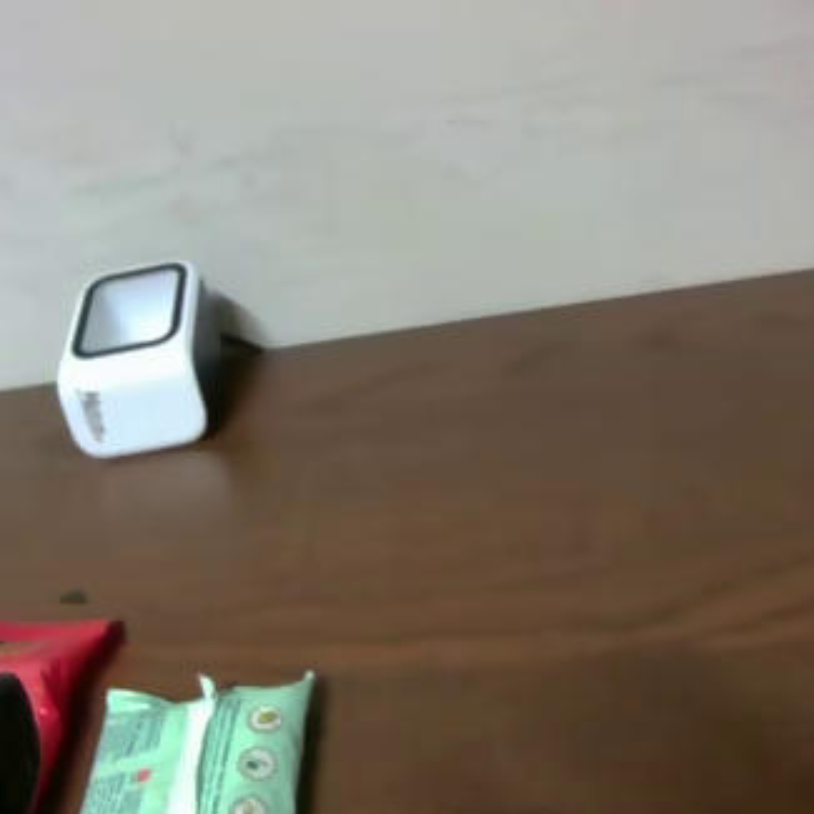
Operator: How far do the fingertips need to slide left or right to match up with the pale green packet?
Robot: 7.8 centimeters left
Operator: So how far away from us is the pale green packet in this picture?
Robot: 25.4 centimeters
